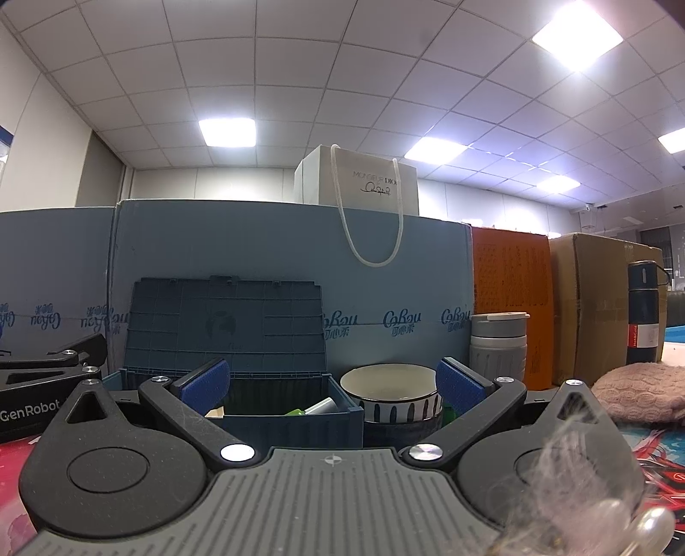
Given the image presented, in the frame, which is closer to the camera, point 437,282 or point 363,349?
point 363,349

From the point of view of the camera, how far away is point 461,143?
10.301ft

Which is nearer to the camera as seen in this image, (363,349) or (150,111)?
(363,349)

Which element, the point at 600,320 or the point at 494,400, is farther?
the point at 600,320

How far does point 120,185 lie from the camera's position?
3409mm

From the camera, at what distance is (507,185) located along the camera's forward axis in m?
4.165

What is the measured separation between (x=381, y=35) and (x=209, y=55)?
124.4cm

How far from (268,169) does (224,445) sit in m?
4.285

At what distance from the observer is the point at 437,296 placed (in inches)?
15.72

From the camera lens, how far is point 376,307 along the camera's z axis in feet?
1.220

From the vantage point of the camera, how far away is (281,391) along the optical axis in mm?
282

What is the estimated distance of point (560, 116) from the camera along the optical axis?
2190 millimetres

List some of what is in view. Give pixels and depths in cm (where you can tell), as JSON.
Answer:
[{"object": "dark flask", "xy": [644, 312]}, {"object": "cardboard box", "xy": [599, 308], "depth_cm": 42.1}, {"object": "striped ceramic bowl", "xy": [391, 394]}, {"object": "pink knitted cloth", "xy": [641, 398]}, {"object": "dark blue storage crate", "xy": [282, 421], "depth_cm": 18.1}, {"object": "orange box", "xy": [511, 300], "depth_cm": 46.5}]

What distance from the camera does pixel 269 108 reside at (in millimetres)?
2627

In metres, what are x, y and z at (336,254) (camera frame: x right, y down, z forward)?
(0.007, -0.034, 0.363)

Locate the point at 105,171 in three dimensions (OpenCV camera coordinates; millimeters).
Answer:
(-2675, -1347, 2948)

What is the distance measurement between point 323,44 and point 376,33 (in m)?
0.391

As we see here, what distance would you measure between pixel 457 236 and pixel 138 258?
403 millimetres
